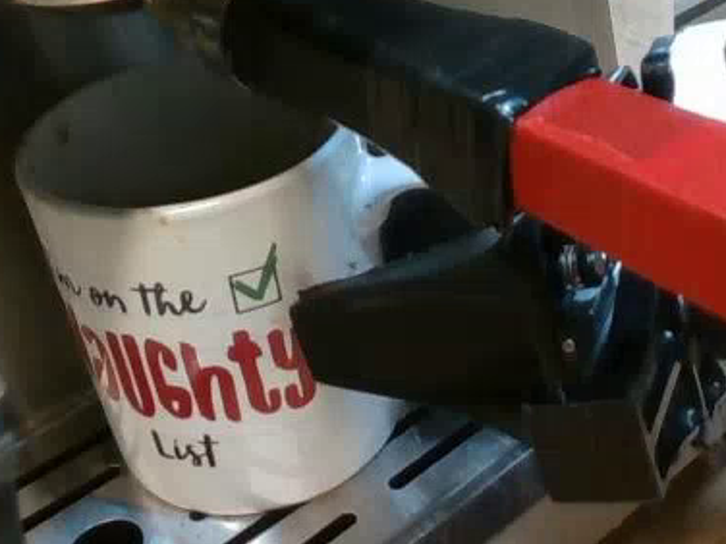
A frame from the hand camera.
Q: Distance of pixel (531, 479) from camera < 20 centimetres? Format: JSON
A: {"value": false}
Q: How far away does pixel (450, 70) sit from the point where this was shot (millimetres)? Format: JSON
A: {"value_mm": 180}
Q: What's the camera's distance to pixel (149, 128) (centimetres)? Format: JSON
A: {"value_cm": 30.2}
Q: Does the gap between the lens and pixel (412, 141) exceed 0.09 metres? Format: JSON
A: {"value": true}
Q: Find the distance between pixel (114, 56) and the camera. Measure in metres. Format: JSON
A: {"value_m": 0.314}
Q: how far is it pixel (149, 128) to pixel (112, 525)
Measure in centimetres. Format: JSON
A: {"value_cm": 10.3}
